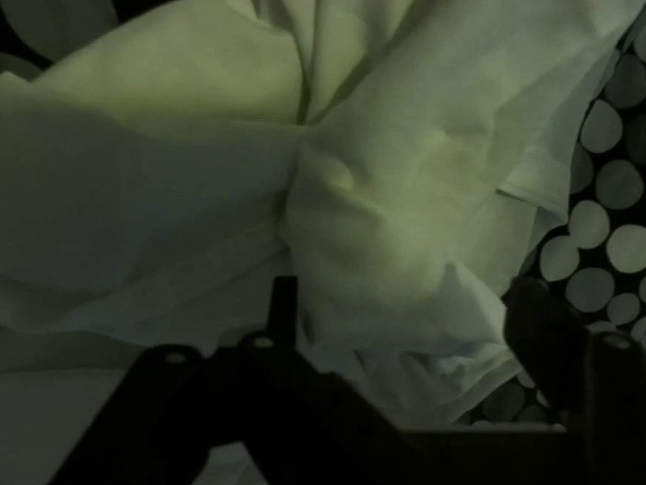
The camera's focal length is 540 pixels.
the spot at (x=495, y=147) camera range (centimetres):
20
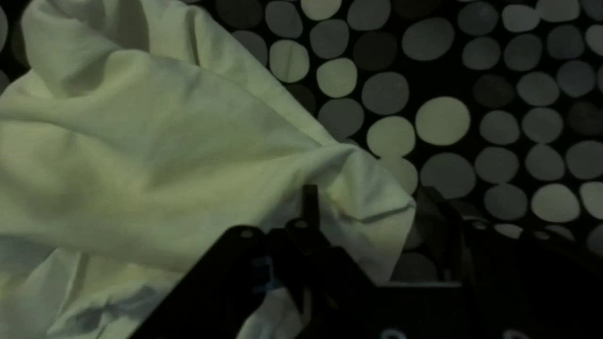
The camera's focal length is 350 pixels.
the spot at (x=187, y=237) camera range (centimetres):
16
